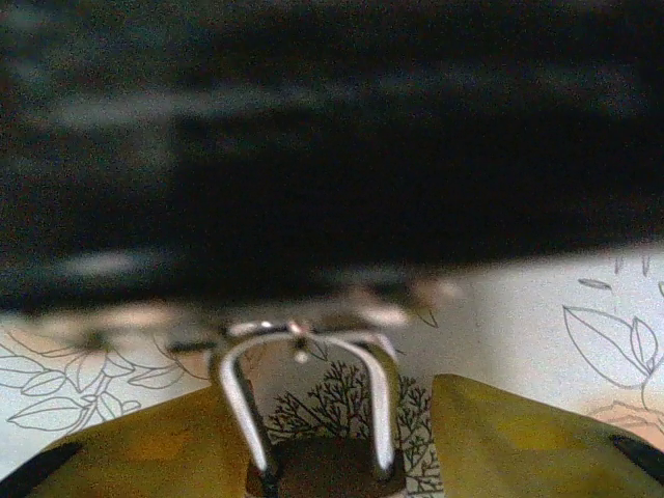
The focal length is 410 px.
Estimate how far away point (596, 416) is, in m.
0.097
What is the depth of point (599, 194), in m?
0.099
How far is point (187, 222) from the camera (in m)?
0.102
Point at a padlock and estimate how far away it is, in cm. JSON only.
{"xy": [316, 467], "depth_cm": 8.8}
